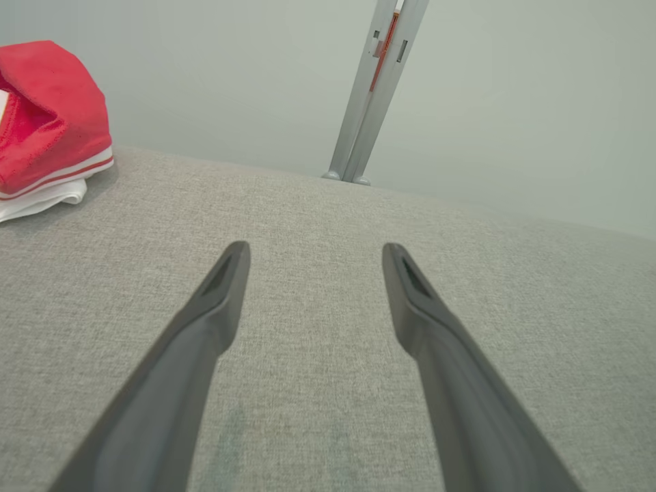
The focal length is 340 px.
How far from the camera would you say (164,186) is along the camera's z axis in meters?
0.277

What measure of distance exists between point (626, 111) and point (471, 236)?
2.051 feet

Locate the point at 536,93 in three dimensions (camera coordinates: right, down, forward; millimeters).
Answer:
(393, -289, 635)

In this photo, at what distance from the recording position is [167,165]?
1.030 feet

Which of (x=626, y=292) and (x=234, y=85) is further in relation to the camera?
(x=234, y=85)

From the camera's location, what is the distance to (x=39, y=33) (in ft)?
1.528

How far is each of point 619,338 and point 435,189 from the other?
0.514 meters

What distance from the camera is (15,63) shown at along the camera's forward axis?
20.5 centimetres

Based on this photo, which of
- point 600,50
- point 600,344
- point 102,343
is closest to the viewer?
point 102,343

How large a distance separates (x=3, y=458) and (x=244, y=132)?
58.4cm

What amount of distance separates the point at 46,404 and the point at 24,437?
0.54 inches

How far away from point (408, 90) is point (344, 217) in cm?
41.2

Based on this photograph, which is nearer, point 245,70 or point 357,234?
point 357,234

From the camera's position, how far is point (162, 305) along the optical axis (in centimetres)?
18.3

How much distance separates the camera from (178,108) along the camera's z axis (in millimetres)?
571

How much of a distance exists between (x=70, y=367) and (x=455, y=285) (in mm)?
253

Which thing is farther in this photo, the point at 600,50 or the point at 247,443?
the point at 600,50

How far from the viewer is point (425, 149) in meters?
0.685

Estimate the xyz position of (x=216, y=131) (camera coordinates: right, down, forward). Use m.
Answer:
(-0.210, -0.217, 0.607)

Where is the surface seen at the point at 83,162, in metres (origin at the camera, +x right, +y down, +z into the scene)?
(-0.175, -0.059, 0.221)

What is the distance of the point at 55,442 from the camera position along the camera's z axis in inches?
4.89

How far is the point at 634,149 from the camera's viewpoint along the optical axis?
74.3 centimetres

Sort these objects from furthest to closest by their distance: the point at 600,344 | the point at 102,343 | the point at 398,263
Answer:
1. the point at 600,344
2. the point at 102,343
3. the point at 398,263
